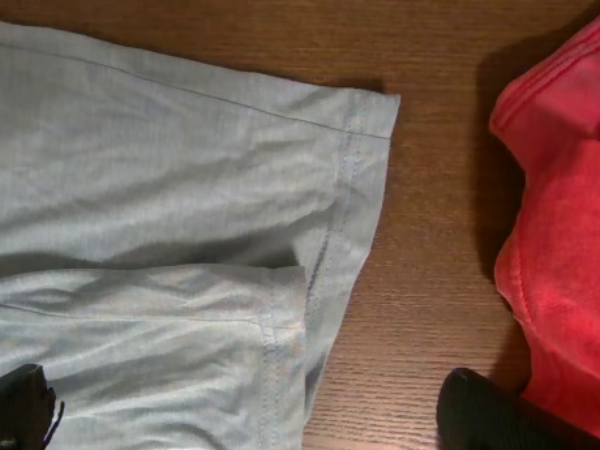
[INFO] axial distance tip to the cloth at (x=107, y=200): 122 millimetres
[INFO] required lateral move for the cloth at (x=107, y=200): Left
